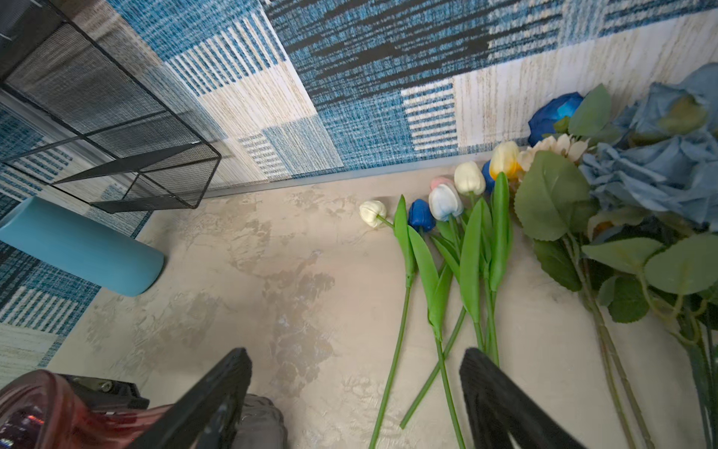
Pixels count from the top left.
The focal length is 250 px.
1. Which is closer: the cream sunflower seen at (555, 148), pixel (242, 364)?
pixel (242, 364)
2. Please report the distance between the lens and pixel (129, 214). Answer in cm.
72.0cm
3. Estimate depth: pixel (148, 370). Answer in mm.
408mm
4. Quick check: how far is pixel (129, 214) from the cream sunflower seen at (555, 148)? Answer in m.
0.964m
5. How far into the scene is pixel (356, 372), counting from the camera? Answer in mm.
285mm
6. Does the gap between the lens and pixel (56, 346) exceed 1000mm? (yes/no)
no
